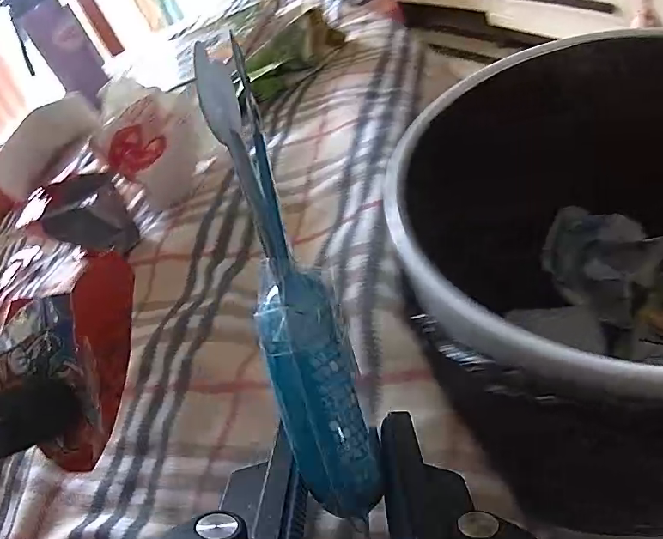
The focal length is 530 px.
From where this photo was taken, how far away is pixel (54, 160), in inches? No need to be exact. Write numbers in words.
ten inches
Is it more than 10 inches from the camera to pixel (354, 251)?
nope
More than 10 inches between the camera and pixel (580, 411)?
nope
